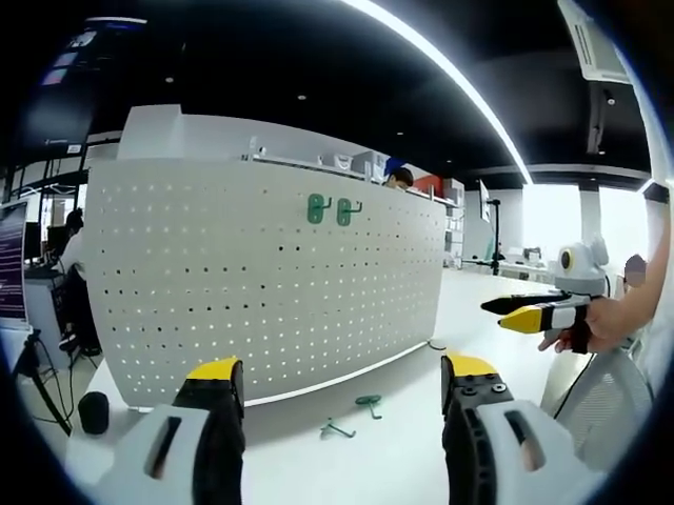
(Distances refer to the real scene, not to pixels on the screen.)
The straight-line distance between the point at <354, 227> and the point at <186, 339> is 30.8 centimeters.
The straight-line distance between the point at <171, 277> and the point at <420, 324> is 52.8 centimeters.
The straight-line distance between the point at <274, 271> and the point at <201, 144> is 273.3 centimeters.
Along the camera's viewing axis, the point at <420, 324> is 51.5 centimeters out.
